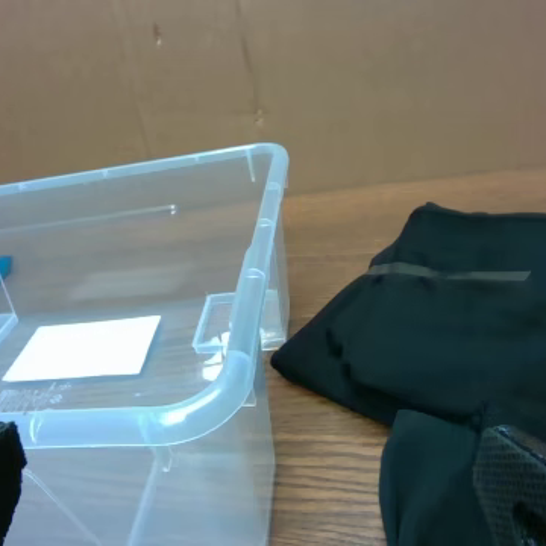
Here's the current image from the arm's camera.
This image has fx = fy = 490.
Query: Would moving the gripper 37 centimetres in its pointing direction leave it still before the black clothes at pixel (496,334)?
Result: No
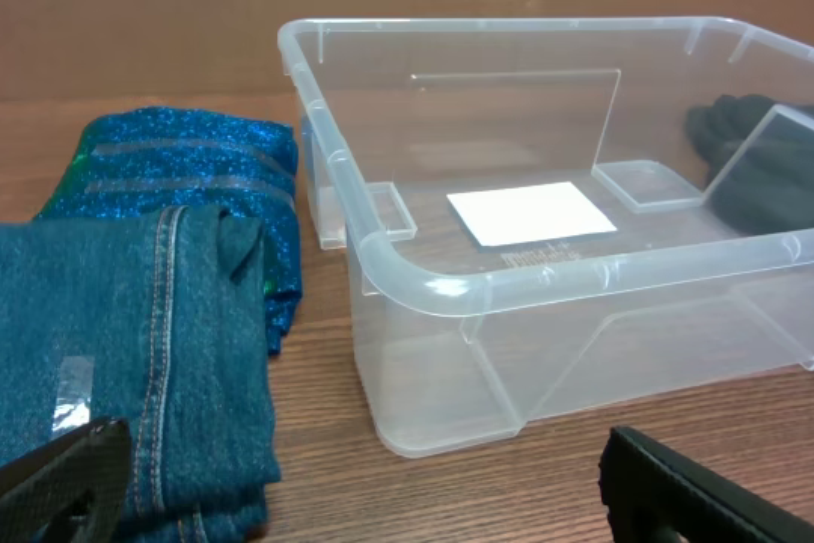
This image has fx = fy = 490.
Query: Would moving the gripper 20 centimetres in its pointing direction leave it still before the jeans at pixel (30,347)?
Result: No
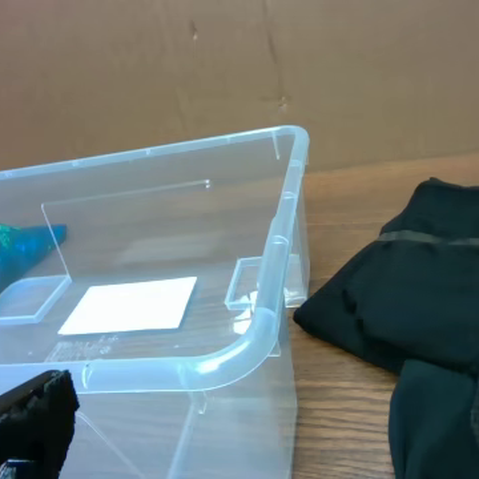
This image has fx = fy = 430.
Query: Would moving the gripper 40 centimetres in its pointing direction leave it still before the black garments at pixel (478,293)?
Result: No
